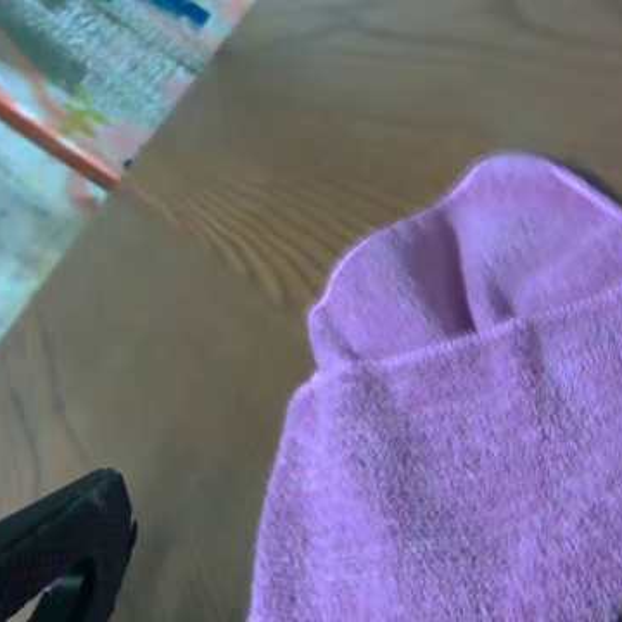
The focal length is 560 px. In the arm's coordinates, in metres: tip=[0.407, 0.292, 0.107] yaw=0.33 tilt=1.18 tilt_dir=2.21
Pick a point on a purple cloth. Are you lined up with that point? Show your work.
Purple cloth: at (557, 361)
Where the gripper would land if lowered straight down: (609, 604)
Offset right in the image ≈ -0.002 m
Offset up in the image ≈ 0.084 m
Image right, in the arm's axes = (cos(yaw), sin(yaw)) = (cos(0.33), sin(0.33)) = (0.946, 0.324)
Image up, in the arm's axes = (-sin(yaw), cos(yaw)) = (-0.324, 0.946)
Move = offset right * image right + offset up * image up = -0.002 * (0.946, 0.324) + 0.084 * (-0.324, 0.946) = (-0.029, 0.079) m
Goal = tip + move = (0.407, 0.292) + (-0.029, 0.079) = (0.378, 0.371) m
Distance to move = sqrt((-0.029)^2 + 0.079^2) = 0.084 m
Lined up (within 0.02 m)? 0.084 >= 0.02, so no
